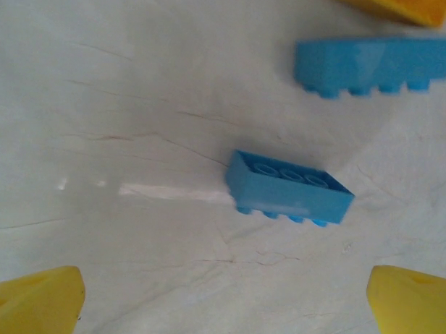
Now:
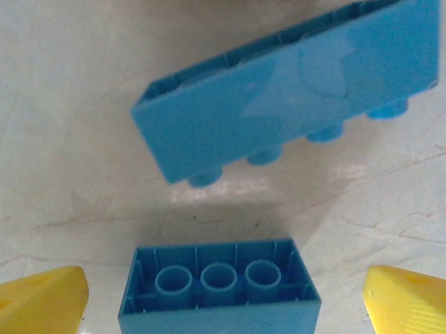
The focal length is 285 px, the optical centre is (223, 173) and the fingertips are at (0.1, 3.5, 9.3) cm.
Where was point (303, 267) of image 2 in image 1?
[338, 183]
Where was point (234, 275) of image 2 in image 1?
[299, 176]
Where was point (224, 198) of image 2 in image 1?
[300, 128]
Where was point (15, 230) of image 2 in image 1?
[162, 111]
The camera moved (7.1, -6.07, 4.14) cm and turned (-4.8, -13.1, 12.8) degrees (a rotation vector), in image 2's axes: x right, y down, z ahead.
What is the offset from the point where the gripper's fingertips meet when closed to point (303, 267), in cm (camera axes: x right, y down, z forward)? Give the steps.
In image 1: (338, 183)
Lens distortion: small
Corrected for the turn = (338, 183) rotated by (4.8, 13.1, -12.8) degrees = (420, 122)
Shift in y = 122 − 267 = -145 px
Pixels from centre = 122 − 173 = -51 px
Depth = (focal length × move down − pixels from centre × move ahead) ÷ shift = (285 × (-6.07) − (-51) × 4.14) ÷ (-145) = (-1729.95 − (-211.14)) ÷ (-145) = -1518.81 ÷ (-145) = 10.5 cm
Right of the camera = (x − centre x) × depth ÷ focal length = (303 − 223) × 10.5 ÷ 285 = 2.9 cm
Down from the camera = (y − centre y) × depth ÷ focal length = (267 − 173) × 10.5 ÷ 285 = 3.5 cm
From the fingertips = (right, down, depth) − fingertips = (2.9, 3.5, 10.5) − (0.1, 3.5, 9.3) = (2.8, 0.0, 1.2) cm
Would closing now pinch that exact spot? maybe
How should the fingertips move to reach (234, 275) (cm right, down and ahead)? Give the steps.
In image 1: (299, 176)
Lens distortion: small
Corrected for the turn = (299, 176) rotated by (4.8, 13.1, -12.8) degrees = (371, 125)
Shift in y = 125 − 275 = -150 px
Pixels from centre = 125 − 173 = -48 px
Depth = (focal length × move down − pixels from centre × move ahead) ÷ shift = (285 × (-6.07) − (-48) × 4.14) ÷ (-150) = (-1729.95 − (-198.72)) ÷ (-150) = -1531.23 ÷ (-150) = 10.2 cm
Right of the camera = (x − centre x) × depth ÷ focal length = (234 − 223) × 10.2 ÷ 285 = 0.4 cm
Down from the camera = (y − centre y) × depth ÷ focal length = (275 − 173) × 10.2 ÷ 285 = 3.7 cm
From the fingertips = (right, down, depth) − fingertips = (0.4, 3.7, 10.2) − (0.1, 3.5, 9.3) = (0.3, 0.2, 0.9) cm
Would closing now pinch that exact spot? maybe
